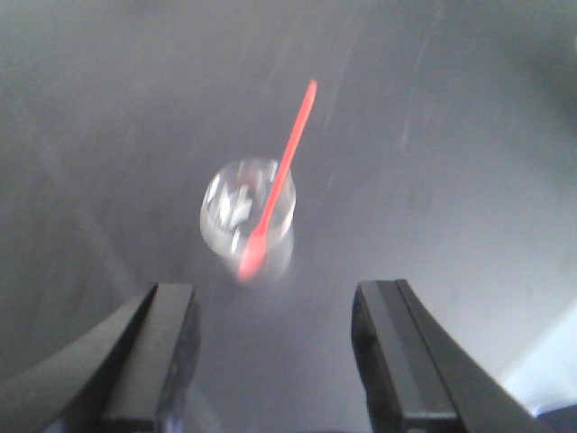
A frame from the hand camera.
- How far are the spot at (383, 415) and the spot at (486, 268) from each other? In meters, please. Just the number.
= 0.272
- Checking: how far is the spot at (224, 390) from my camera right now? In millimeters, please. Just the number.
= 296
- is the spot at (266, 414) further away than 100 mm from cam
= Yes.
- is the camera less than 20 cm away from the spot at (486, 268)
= No.
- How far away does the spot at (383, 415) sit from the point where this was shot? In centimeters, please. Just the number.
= 8.3
